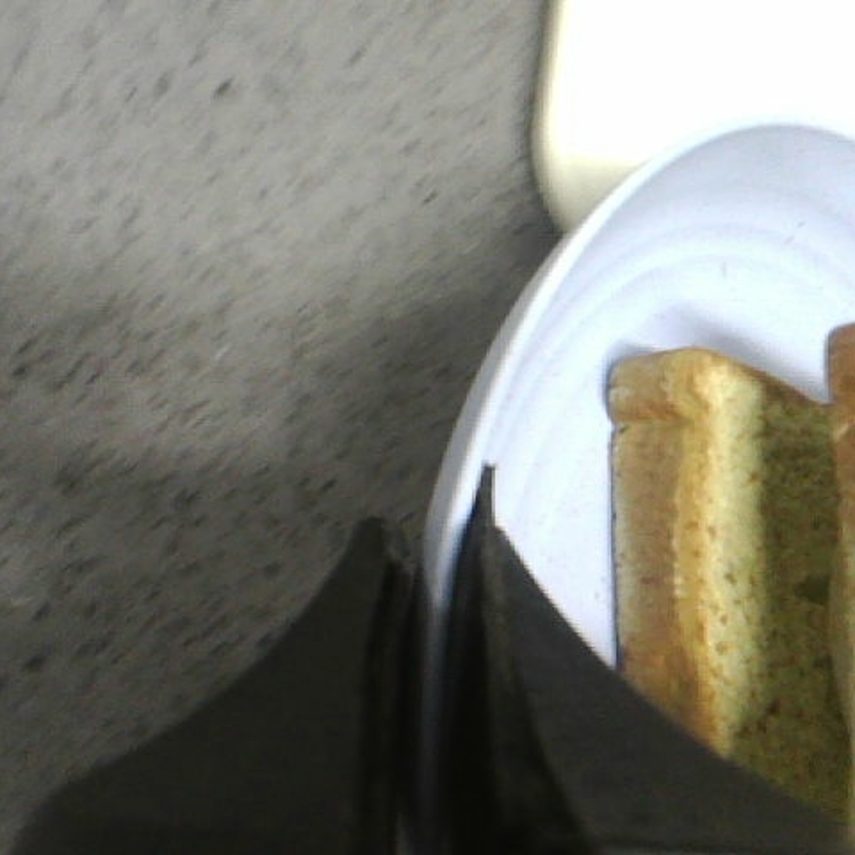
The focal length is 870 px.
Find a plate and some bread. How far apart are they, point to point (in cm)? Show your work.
Plate: at (765, 236), depth ≈ 19.7 cm
Bread: at (725, 506), depth ≈ 17.5 cm
Gap across the image ≈ 6.0 cm
Depth gap = 19.7 - 17.5 = 2.2 cm
Distance = √(gap across the image² + depth gap²) = √(6.0² + 2.2²) = 6.4 cm
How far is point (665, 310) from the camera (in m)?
0.195
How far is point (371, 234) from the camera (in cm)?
19.8
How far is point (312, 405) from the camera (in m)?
0.184
